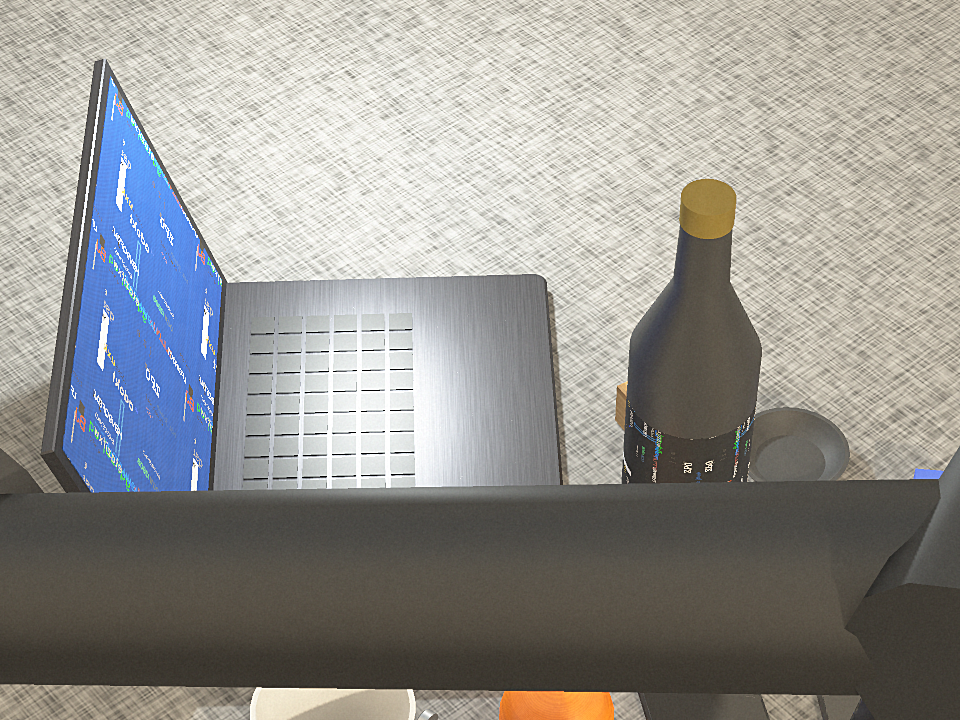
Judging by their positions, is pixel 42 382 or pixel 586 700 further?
pixel 42 382

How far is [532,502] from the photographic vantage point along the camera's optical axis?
74.7cm

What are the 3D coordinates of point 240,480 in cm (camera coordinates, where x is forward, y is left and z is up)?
(146.1, 15.5, -7.8)

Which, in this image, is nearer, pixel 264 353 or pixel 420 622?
pixel 420 622

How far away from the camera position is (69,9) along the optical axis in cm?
183.6

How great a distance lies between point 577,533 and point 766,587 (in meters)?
0.065

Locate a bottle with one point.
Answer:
(694, 359)

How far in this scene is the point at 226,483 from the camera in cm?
145.9

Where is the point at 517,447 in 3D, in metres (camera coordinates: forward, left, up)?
(1.480, -0.025, -0.057)

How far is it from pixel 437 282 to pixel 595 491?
85.0 cm

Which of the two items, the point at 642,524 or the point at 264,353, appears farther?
the point at 264,353

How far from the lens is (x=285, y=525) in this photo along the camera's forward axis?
76.6cm

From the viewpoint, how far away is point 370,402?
150.7 centimetres

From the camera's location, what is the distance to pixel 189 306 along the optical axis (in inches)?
58.87

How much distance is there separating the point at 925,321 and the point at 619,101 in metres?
0.317

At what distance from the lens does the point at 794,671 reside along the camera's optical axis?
2.338 feet

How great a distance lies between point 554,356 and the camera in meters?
1.555

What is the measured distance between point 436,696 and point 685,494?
646 mm
